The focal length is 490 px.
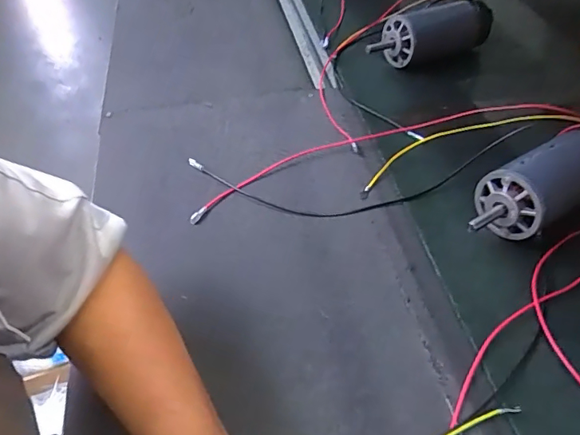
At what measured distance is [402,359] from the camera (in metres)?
0.422

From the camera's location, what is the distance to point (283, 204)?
56.0cm

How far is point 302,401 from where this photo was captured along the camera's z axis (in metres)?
0.393

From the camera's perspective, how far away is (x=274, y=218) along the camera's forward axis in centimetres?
54.5

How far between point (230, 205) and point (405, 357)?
0.828 ft

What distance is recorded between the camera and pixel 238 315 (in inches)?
17.77

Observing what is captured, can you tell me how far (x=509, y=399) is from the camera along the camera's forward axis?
0.390 metres

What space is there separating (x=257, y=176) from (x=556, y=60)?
0.541 m

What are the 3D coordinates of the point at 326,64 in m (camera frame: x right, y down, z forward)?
(0.058, -0.244, 0.800)

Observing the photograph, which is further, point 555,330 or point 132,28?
point 132,28

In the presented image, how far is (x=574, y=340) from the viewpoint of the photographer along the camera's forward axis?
445mm

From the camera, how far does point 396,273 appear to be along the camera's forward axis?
1.597ft

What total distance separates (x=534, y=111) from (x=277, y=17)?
532 mm

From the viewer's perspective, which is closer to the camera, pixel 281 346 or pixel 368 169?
pixel 281 346

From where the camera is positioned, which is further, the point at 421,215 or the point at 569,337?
the point at 421,215

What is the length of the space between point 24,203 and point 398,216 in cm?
38.9

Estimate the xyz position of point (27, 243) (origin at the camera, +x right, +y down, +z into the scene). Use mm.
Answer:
(-144, 14, 263)

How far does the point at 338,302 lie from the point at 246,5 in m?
0.706

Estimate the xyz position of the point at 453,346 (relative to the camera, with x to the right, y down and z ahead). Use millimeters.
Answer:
(142, 112, 428)

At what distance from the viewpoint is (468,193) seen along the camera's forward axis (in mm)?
564

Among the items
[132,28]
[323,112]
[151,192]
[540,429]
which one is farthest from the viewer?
[132,28]

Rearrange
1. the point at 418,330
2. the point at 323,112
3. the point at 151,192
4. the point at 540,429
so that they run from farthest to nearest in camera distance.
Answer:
the point at 323,112
the point at 151,192
the point at 418,330
the point at 540,429

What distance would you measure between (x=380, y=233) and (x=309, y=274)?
0.101 meters
